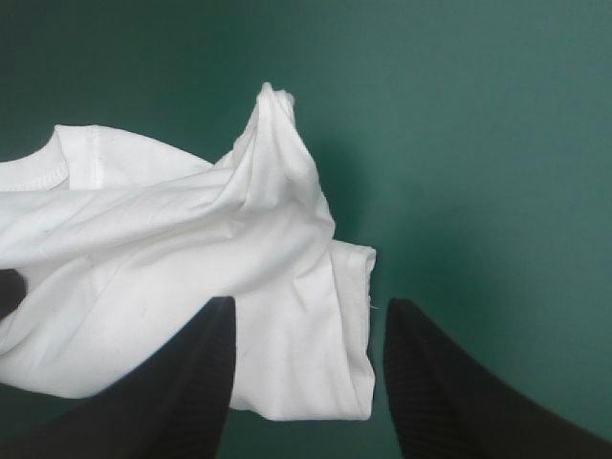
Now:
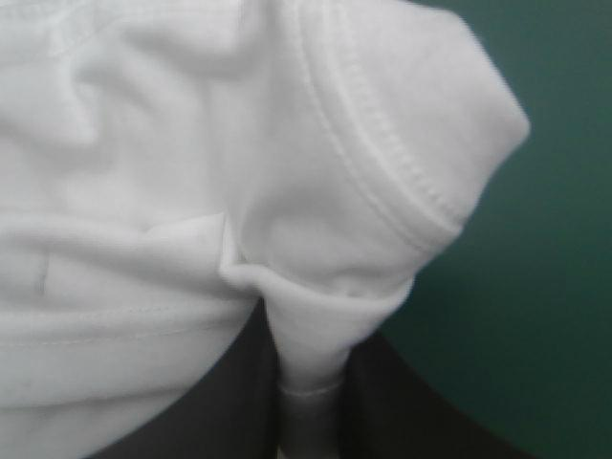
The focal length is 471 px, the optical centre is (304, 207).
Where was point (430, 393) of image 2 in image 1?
on the gripper
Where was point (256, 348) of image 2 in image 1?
on the gripper
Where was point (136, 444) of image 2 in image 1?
on the gripper
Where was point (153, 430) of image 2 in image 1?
on the gripper
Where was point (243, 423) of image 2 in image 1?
on the gripper
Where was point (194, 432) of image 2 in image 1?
on the gripper
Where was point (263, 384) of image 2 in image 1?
on the gripper
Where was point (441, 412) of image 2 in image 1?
on the gripper
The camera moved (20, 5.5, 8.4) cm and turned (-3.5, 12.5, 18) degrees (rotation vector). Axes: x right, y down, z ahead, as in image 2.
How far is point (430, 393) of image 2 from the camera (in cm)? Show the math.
Match in image 1: it moves with the camera, so can't triangulate
Estimated depth ≈ 7.8 cm
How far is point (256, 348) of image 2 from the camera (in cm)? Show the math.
Match in image 1: it moves with the camera, so can't triangulate
Estimated depth ≈ 9.1 cm
